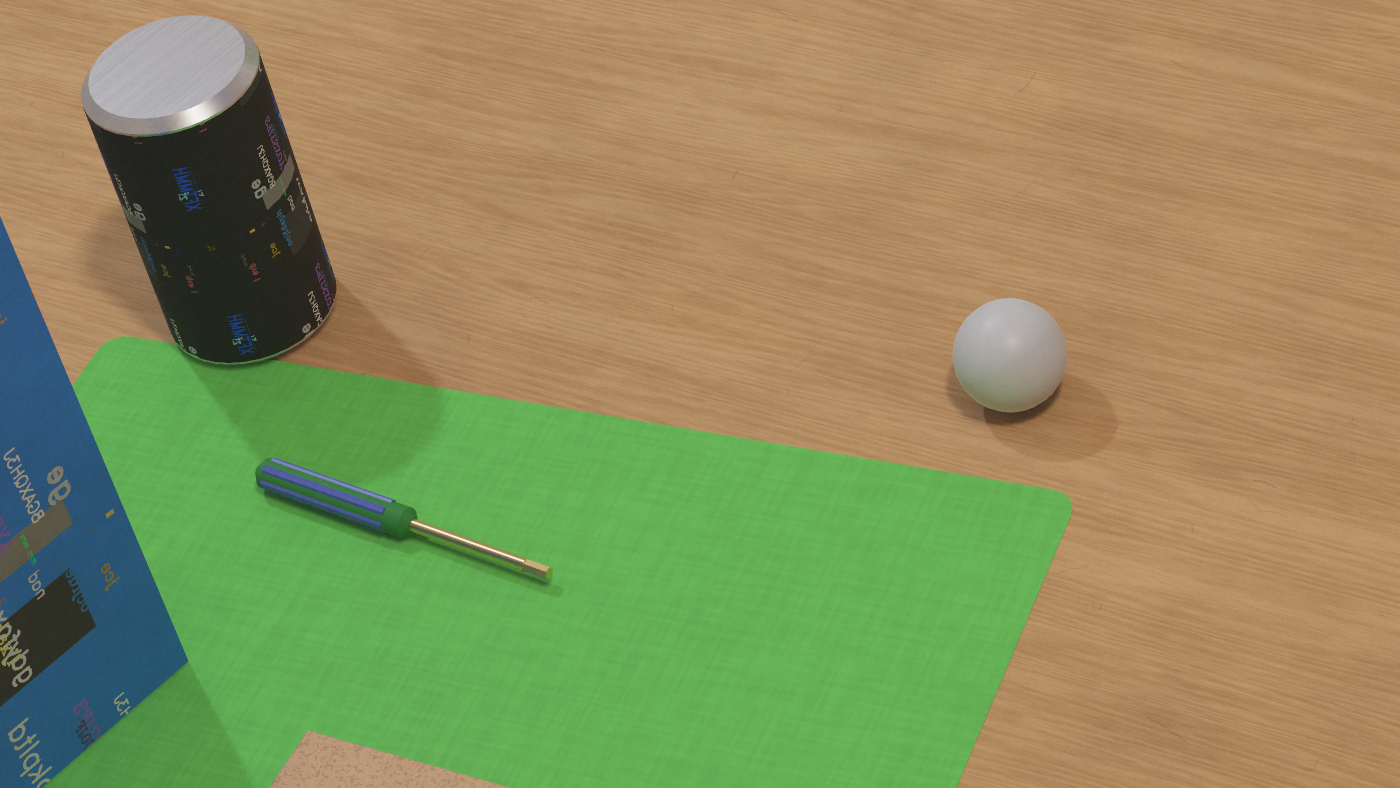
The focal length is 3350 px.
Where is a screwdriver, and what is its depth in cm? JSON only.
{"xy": [373, 511], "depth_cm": 118.0}
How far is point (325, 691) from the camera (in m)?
1.138
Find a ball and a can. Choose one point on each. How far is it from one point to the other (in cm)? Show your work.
Ball: pixel (1009, 355), depth ≈ 114.9 cm
Can: pixel (210, 188), depth ≈ 120.1 cm
Difference in the image plane ≈ 28.8 cm
Depth difference = 120.1 - 114.9 = 5.2 cm
Total distance = √(difference in the image plane² + depth difference²) = √(28.8² + 5.2²) = 29.3 cm
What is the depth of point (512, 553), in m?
1.158
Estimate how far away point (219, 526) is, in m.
1.205
